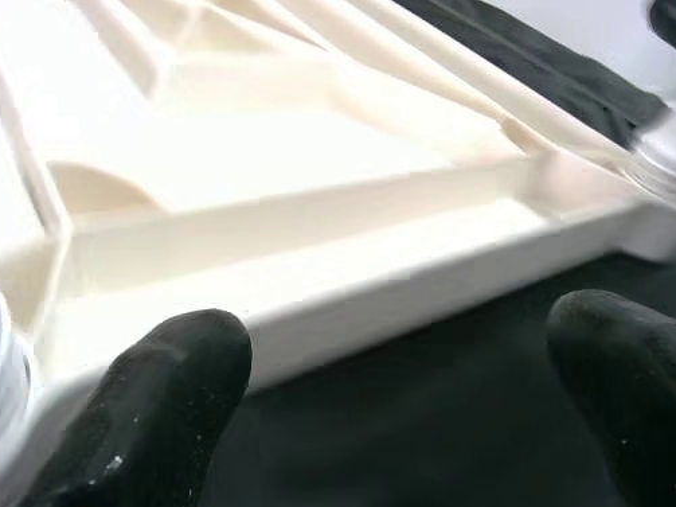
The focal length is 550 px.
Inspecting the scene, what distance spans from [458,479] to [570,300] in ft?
0.328

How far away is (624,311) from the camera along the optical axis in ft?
0.277

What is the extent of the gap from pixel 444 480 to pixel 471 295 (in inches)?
3.10

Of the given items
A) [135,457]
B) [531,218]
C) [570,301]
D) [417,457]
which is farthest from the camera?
[531,218]

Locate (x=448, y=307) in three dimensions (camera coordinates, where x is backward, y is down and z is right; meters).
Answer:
(-0.221, 0.022, 0.045)

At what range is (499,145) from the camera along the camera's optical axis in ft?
0.982

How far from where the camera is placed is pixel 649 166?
297 millimetres

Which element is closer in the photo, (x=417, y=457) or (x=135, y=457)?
(x=135, y=457)

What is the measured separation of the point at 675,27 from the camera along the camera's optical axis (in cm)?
27.5

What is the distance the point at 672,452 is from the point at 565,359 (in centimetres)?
2.7

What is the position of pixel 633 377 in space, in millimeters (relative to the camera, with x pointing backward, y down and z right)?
(-74, 17, 41)

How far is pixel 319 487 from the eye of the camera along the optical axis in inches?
6.41

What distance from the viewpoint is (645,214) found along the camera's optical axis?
300 mm

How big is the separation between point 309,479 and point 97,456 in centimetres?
11.6

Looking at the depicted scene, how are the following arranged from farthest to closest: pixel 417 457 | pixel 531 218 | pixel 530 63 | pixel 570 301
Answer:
pixel 530 63 > pixel 531 218 > pixel 417 457 > pixel 570 301

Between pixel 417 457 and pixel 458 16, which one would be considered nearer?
pixel 417 457

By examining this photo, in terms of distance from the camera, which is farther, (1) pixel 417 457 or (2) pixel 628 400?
(1) pixel 417 457

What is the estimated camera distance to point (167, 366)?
2.89 inches

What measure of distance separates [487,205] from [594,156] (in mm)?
75

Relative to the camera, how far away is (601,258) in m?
0.297

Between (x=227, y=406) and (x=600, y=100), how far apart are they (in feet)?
1.989

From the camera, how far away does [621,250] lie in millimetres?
310

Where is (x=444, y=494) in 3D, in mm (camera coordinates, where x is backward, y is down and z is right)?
(-171, 75, 33)
